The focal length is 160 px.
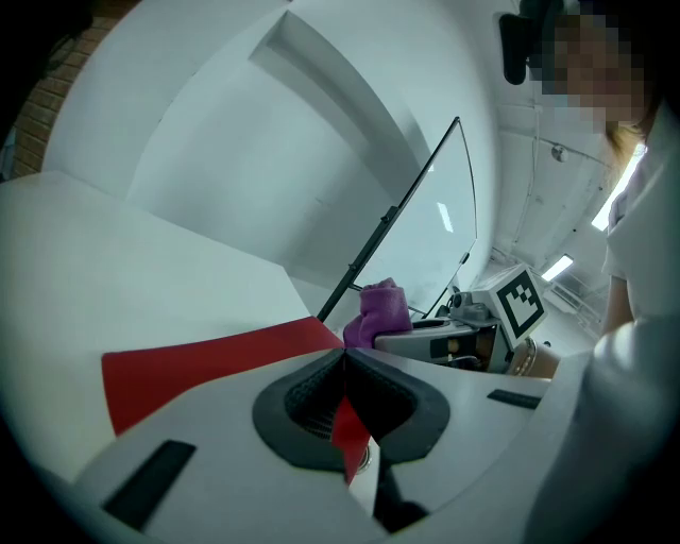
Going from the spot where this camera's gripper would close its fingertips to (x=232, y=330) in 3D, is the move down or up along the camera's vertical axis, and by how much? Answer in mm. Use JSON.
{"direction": "down", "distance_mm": 39}

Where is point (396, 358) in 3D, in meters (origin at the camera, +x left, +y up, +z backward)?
(-0.033, -0.053, -0.086)

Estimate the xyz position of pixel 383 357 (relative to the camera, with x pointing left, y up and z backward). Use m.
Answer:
(-0.025, -0.054, -0.089)

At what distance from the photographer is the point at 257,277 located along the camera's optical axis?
376mm

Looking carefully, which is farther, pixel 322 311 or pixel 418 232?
pixel 418 232

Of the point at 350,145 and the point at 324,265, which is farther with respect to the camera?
the point at 324,265

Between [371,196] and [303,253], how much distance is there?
0.464 m

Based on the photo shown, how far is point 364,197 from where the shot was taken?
2.571 ft

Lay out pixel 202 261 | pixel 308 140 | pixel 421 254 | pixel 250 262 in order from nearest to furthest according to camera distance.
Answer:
pixel 202 261, pixel 250 262, pixel 308 140, pixel 421 254

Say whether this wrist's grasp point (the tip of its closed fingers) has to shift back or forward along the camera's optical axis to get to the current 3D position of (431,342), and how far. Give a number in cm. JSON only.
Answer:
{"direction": "forward", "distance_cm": 2.3}

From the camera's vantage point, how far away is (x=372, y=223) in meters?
0.897

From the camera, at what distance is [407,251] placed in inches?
26.52

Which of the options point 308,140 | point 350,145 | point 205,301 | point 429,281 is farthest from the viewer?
point 429,281

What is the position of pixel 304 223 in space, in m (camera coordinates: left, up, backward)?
(0.165, 0.203, -0.691)

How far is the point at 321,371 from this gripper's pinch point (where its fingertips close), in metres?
0.038

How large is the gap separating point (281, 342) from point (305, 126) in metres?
0.704

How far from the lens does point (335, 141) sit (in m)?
0.570

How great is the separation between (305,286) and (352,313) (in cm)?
51.0

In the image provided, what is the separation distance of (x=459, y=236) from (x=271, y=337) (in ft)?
4.096

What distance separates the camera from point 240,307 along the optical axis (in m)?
0.256

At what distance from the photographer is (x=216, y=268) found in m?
0.296

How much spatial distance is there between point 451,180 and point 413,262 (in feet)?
1.465

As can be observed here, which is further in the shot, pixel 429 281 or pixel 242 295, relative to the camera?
pixel 429 281

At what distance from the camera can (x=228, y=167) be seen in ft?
1.410

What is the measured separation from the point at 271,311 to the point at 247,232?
1.412ft

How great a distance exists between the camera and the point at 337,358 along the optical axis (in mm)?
93

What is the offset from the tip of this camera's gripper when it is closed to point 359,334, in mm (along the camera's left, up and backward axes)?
(-13, -21, -66)
